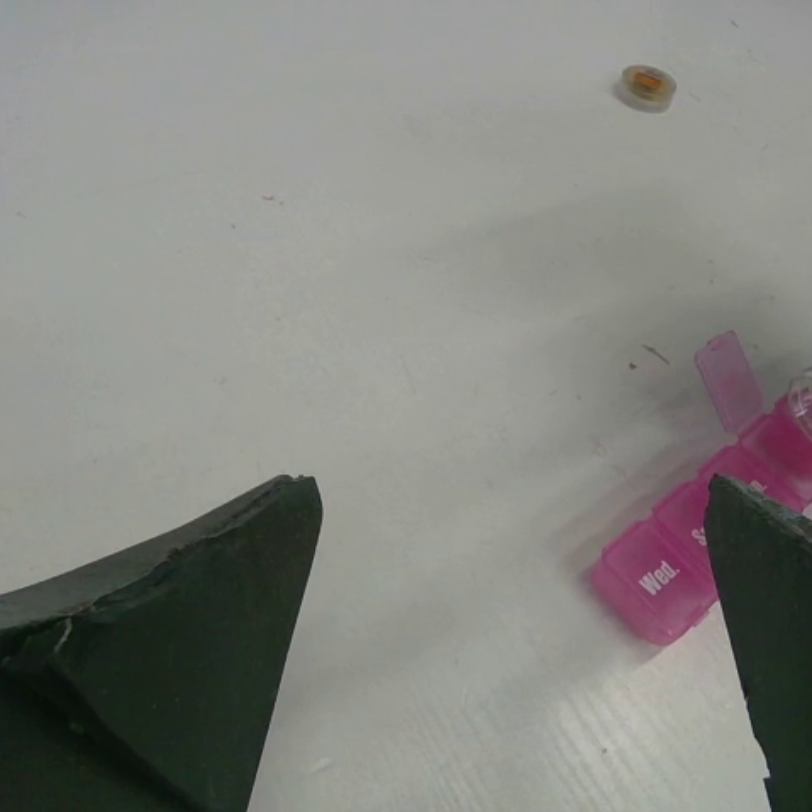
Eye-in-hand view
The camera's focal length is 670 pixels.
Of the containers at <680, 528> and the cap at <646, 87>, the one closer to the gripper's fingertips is the containers.
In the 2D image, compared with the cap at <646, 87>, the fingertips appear lower.
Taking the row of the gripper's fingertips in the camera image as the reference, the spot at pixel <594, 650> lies below it.
